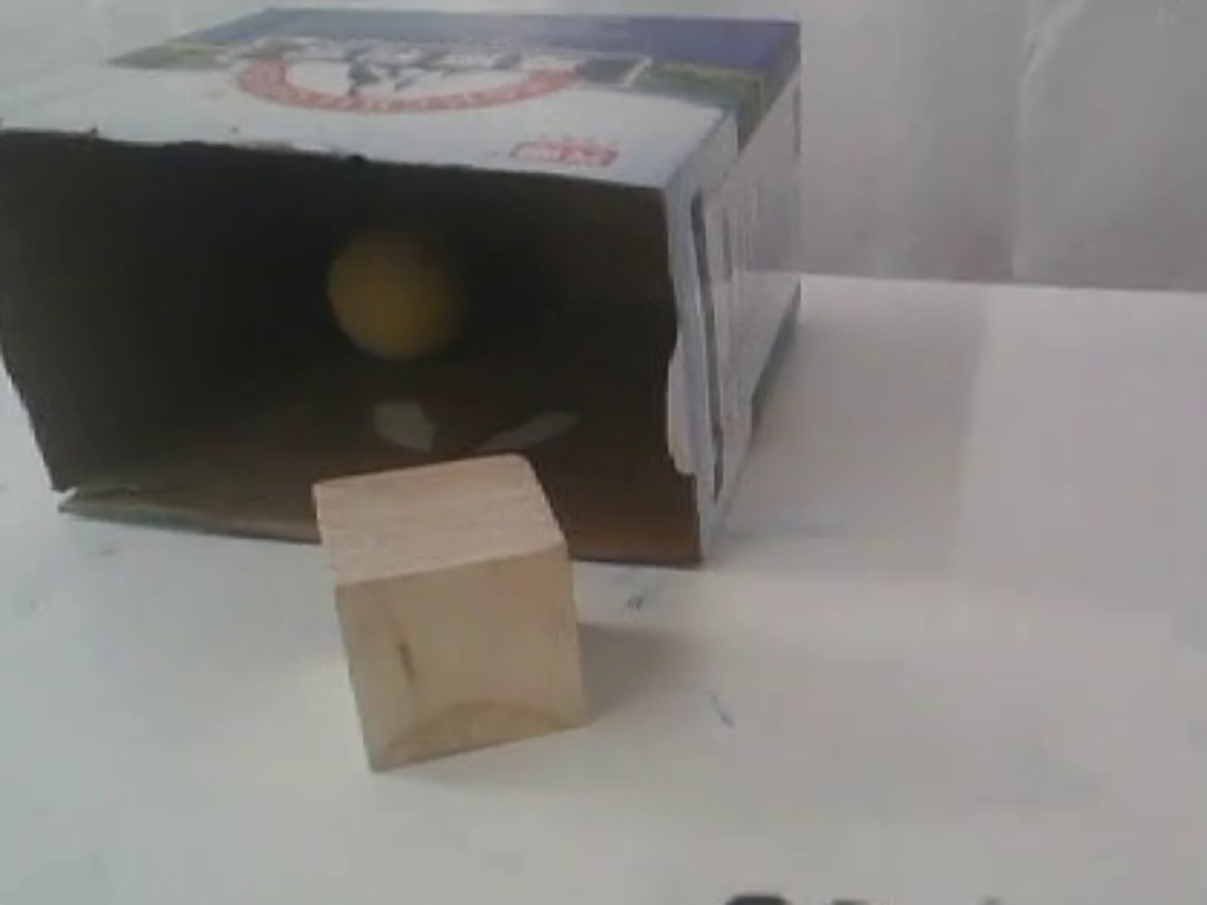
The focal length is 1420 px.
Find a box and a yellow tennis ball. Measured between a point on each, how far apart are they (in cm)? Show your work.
Box: pixel (154, 203), depth ~ 52.1 cm
Yellow tennis ball: pixel (396, 289), depth ~ 59.8 cm
Offset across the image ~ 6.7 cm
Depth offset = 59.8 - 52.1 = 7.7 cm
Distance = sqrt(offset across the image**2 + depth offset**2) = sqrt(6.7**2 + 7.7**2) = 10.2 cm
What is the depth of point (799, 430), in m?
0.564
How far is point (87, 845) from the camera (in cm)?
36.6
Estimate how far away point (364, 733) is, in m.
0.383
